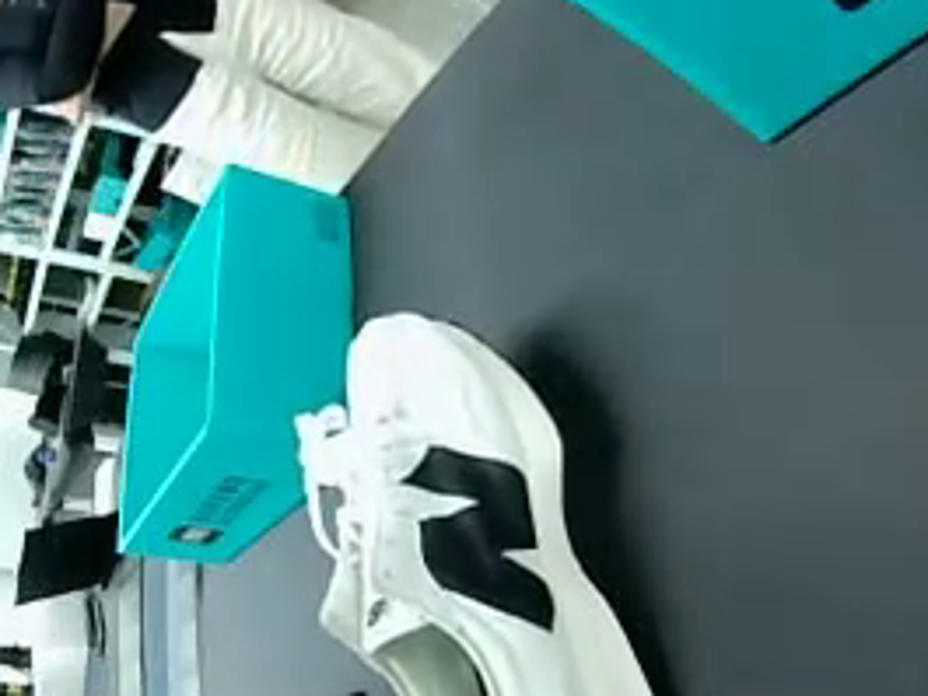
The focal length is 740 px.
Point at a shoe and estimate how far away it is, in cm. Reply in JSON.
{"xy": [467, 596], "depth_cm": 31.9}
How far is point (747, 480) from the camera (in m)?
0.323
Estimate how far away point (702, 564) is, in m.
0.338
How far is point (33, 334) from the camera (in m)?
4.189
